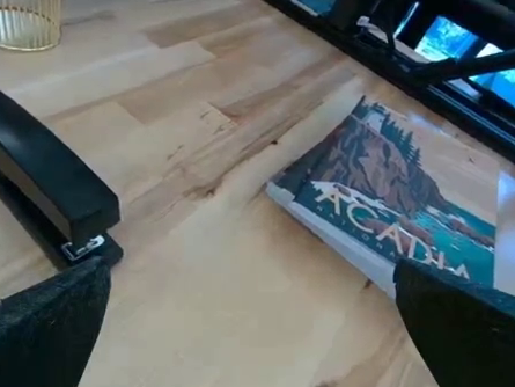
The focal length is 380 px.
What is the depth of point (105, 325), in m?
0.216
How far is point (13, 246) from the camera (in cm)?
22.9
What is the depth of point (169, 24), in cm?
45.6
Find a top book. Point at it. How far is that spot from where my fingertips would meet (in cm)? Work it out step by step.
Where the fingertips would meet: pixel (240, 273), depth ≈ 11.0 cm
Top book: pixel (389, 190), depth ≈ 31.2 cm
Ahead = object depth − fingertip depth = 31.2 − 11.0 = 20.2 cm
Right of the fingertips ≈ 14.4 cm
Down from the fingertips ≈ -3.3 cm
Distance = √(ahead² + right² + down²) = √(20.2² + 14.4² + (-3.3)²) = 25.0 cm
